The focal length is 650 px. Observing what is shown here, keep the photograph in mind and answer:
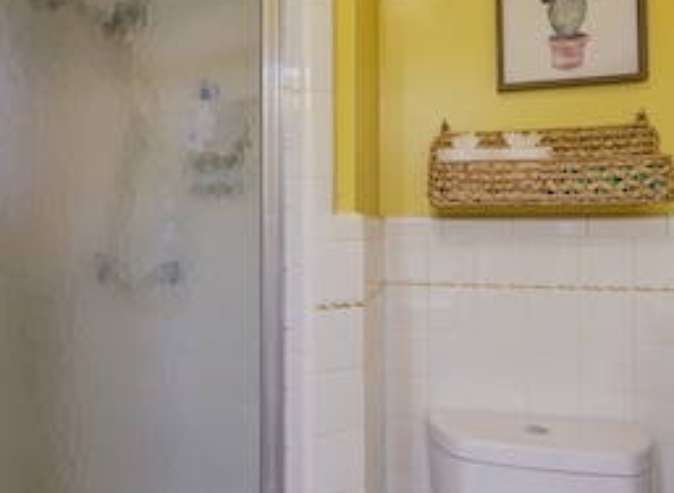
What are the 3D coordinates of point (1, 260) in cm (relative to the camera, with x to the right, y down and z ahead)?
(-54, 2, 103)

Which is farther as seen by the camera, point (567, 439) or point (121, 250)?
point (567, 439)

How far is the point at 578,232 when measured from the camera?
153 cm

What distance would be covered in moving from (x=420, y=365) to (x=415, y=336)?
2.8 inches

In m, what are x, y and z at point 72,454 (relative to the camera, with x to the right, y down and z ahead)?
(-0.45, 0.35, 1.13)

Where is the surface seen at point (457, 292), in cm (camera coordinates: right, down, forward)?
(29, 10, 160)

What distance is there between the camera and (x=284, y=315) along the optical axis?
1.27 m

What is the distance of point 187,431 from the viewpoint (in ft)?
4.07

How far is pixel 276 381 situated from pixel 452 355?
0.51m

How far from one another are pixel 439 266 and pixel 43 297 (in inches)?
35.9

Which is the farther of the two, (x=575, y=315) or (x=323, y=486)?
(x=575, y=315)

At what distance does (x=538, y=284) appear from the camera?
1.56 m

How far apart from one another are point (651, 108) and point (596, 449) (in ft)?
2.50

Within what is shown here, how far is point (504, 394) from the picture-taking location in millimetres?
1579

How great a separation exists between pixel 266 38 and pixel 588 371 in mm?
1045

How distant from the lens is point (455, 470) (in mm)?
1417

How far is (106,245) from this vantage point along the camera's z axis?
1.13 metres

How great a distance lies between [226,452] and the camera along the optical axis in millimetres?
1278

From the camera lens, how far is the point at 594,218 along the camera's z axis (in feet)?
4.99

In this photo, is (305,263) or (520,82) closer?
(305,263)

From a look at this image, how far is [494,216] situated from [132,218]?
33.7 inches
